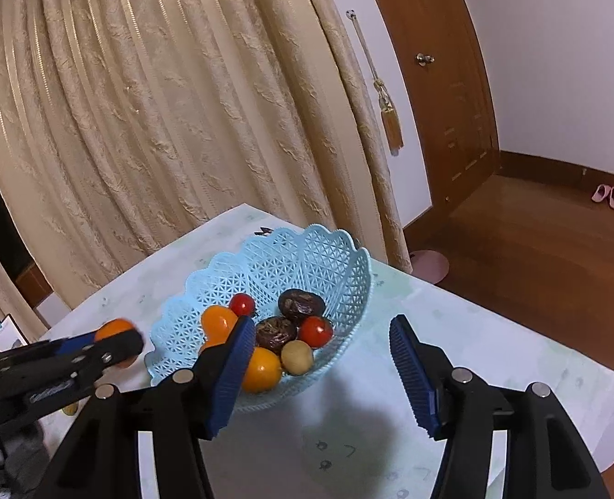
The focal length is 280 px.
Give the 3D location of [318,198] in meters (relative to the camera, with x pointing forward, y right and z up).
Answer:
(0.952, 0.040, 0.174)

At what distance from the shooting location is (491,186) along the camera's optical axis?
1.767 meters

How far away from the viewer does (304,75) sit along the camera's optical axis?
30.58 inches

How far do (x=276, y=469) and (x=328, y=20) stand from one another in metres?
1.065

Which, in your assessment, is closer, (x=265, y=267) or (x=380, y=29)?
(x=265, y=267)

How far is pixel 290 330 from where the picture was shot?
0.234m

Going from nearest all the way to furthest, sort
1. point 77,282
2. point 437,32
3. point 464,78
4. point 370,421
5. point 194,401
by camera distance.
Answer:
point 194,401
point 370,421
point 77,282
point 437,32
point 464,78

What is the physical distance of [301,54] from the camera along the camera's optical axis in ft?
2.416

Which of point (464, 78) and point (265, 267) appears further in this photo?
point (464, 78)

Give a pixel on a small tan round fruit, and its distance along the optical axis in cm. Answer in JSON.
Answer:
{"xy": [297, 357], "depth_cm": 20.3}

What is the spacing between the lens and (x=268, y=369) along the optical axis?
19.5 cm

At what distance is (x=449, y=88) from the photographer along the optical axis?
4.378 feet

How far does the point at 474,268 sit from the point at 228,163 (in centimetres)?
120.3

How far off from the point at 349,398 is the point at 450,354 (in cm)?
8.0

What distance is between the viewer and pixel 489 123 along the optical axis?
1.663 m

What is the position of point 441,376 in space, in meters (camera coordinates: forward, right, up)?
(0.076, 0.042, -0.041)

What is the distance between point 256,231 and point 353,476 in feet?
1.354

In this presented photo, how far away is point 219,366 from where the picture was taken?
0.087 metres
